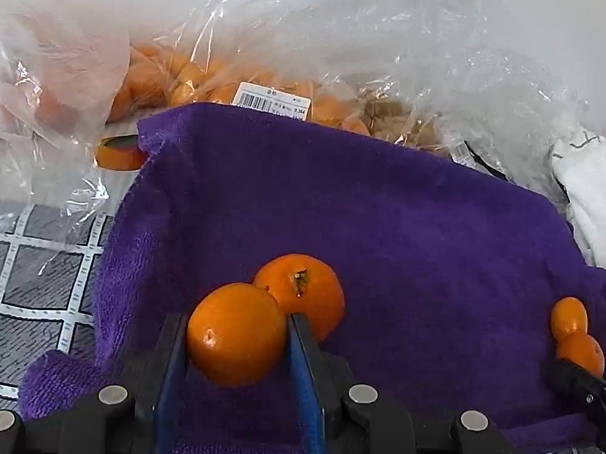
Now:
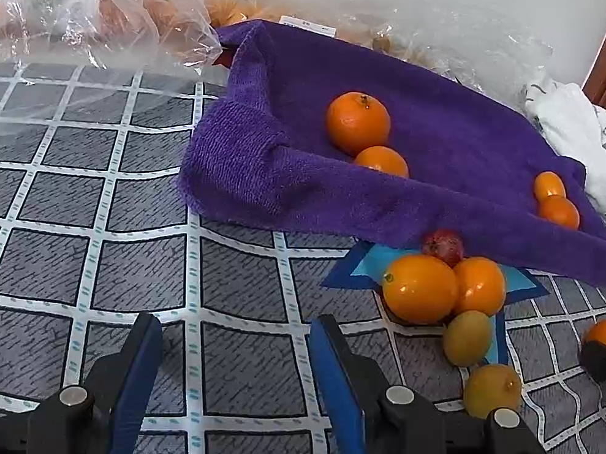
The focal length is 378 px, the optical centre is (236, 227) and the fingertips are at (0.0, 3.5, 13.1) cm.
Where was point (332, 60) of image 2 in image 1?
[294, 157]
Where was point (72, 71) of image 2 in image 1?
out of view
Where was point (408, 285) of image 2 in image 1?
out of view
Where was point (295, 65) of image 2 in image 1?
[241, 170]
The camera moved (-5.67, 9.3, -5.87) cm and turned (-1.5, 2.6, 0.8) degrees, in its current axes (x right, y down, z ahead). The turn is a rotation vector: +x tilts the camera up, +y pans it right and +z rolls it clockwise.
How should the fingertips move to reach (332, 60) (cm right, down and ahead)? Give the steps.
In image 1: (294, 157)
Lens distortion: too large to triangulate
Estimated depth ≈ 30.2 cm
Right of the camera ≈ 8.4 cm
Down from the camera ≈ -14.8 cm
Offset = (right, down, depth) - fingertips = (8.4, -14.8, 30.2) - (0.0, 3.5, 13.1) = (8.4, -18.3, 17.1) cm
If I closed now, would that point be between the fingertips? no
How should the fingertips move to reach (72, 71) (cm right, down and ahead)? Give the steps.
In image 1: out of view, so can't triangulate
Estimated depth ≈ 22.3 cm
Right of the camera ≈ -11.1 cm
Down from the camera ≈ -10.6 cm
Offset = (right, down, depth) - fingertips = (-11.1, -10.6, 22.3) - (0.0, 3.5, 13.1) = (-11.1, -14.1, 9.2) cm
If I closed now, would that point be between the fingertips? no
